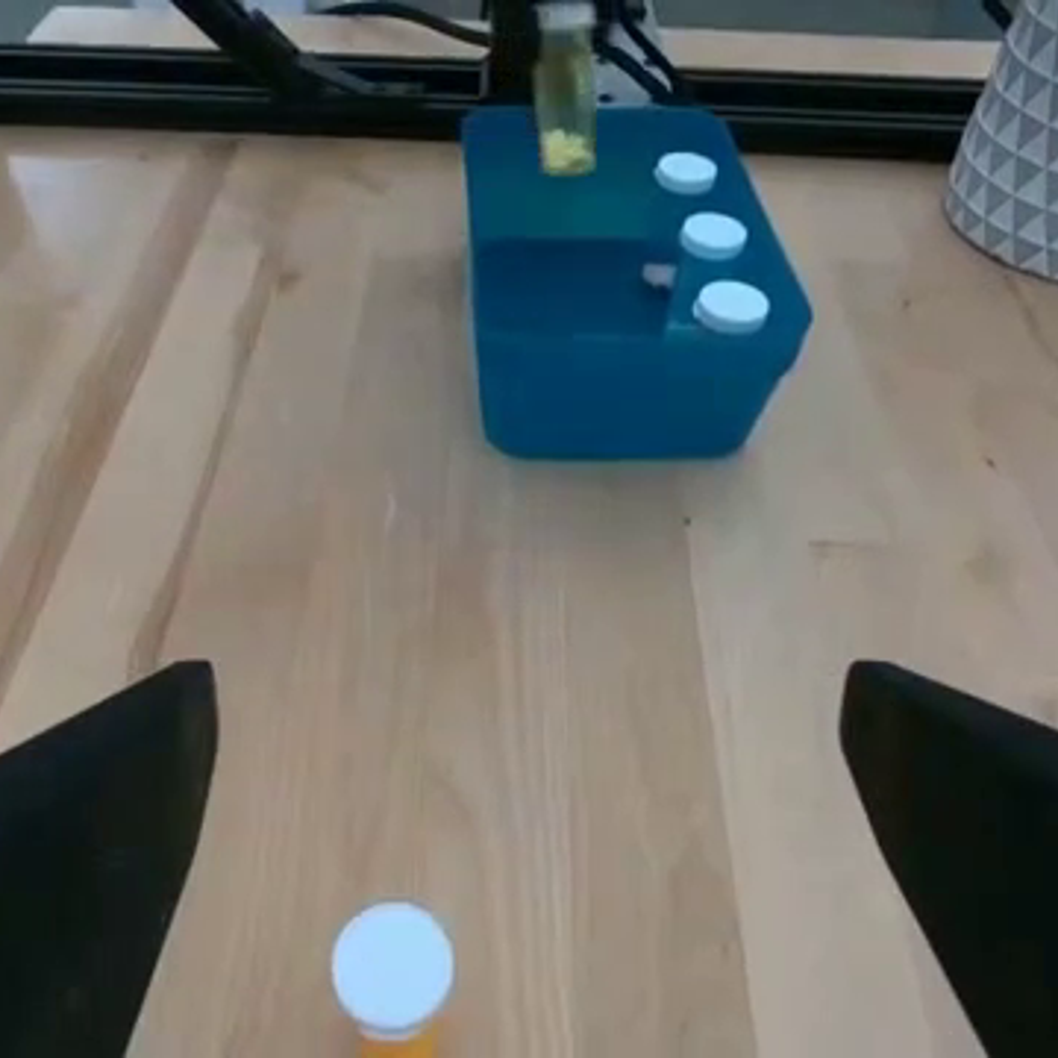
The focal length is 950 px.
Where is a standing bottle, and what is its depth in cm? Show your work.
Location: (392, 971)
Opposite edges: (333, 980), (454, 980)
Apparent span = 454 − 333 = 121 px
True span ≈ 2.5 cm
Distance from the camera = focal length × true span / apparent span = 950 × 2.5 / 121 = 19.6 cm
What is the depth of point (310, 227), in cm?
50.7
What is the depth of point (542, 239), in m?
0.496
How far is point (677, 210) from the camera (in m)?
0.421
